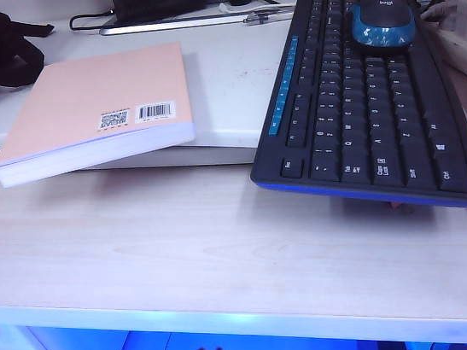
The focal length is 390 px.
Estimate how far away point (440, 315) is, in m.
0.233
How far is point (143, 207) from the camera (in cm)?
35.5
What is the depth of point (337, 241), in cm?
28.9
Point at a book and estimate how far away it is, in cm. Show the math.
Position in the image: (98, 107)
Edges: (9, 131), (186, 86)
Size in pixels = √((186 - 9)² + (131 - 86)²) = 183 px
True size ≈ 16.0 cm
Depth = focal length × true size / size in pixels = 390 × 16.0 / 183 = 34.1 cm
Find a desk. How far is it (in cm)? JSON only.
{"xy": [228, 247], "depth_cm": 30.0}
